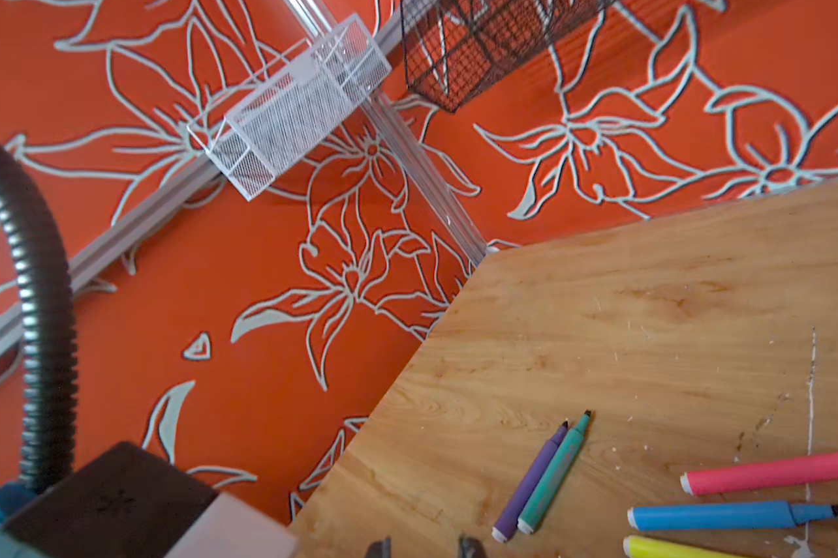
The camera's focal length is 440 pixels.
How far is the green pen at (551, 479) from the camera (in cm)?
39.3
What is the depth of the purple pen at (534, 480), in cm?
39.4
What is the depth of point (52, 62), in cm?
55.3
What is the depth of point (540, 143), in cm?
66.2
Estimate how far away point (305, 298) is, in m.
0.725
